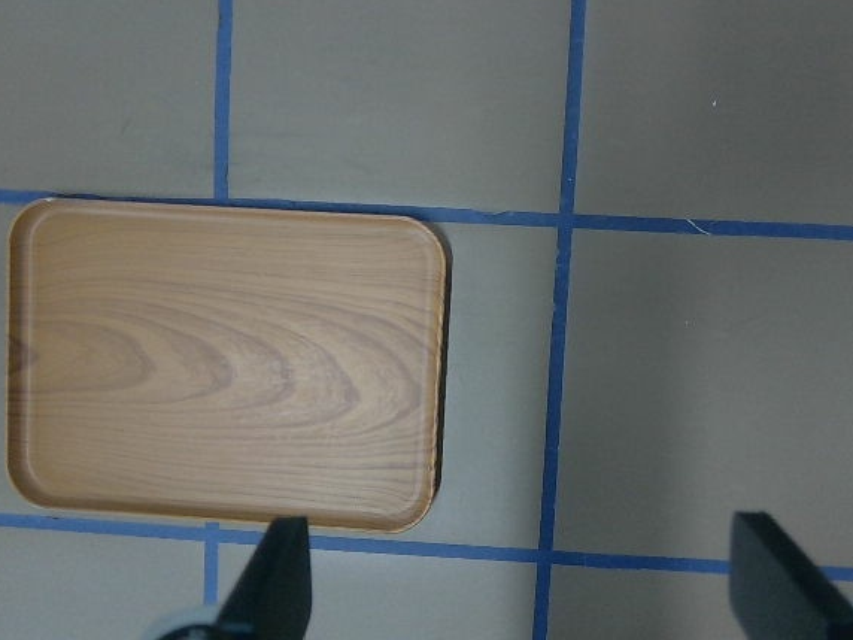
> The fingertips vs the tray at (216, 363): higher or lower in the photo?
Lower.
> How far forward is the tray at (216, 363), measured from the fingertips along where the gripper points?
33.5cm.
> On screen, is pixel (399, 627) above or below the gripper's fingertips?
Below.
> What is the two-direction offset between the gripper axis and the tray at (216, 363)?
Left by 19.2cm; down by 3.7cm.
